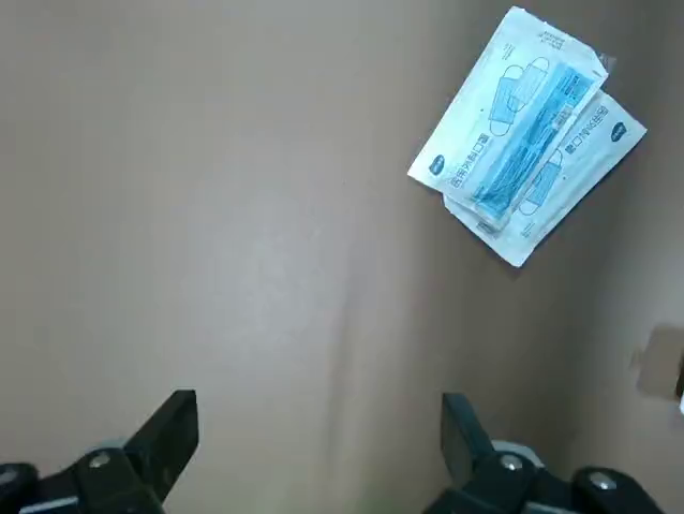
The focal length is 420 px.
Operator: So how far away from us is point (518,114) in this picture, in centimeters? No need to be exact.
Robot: Looks like 54 centimeters.
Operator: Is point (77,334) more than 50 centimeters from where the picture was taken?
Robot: yes
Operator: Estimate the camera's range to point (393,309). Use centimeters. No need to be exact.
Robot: Depth: 61 centimeters.
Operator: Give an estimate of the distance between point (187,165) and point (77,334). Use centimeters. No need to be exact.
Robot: Approximately 31 centimeters.
